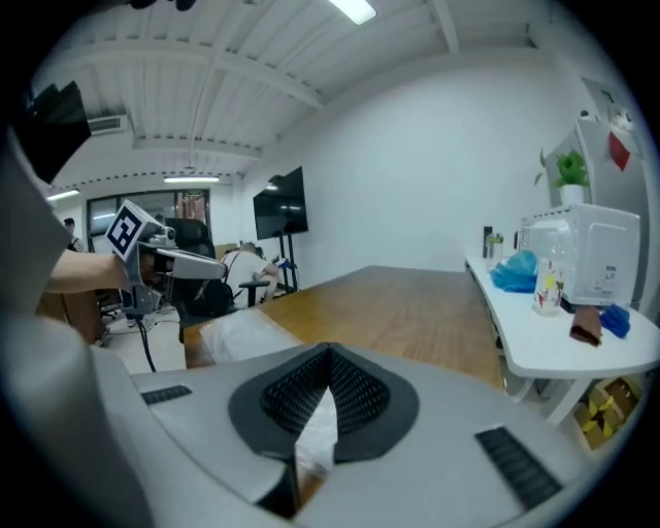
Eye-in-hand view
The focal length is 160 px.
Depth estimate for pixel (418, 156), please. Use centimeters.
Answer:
About 100.2cm from the camera.
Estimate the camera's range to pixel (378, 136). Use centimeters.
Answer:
It's roughly 116.5cm from the lens.
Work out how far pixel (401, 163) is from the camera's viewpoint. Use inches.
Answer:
Its depth is about 43.5in.
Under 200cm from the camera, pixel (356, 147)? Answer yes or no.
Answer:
Yes
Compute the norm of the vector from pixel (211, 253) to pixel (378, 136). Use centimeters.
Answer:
Around 169.9cm, point to point.
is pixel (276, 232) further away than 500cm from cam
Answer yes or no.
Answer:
No
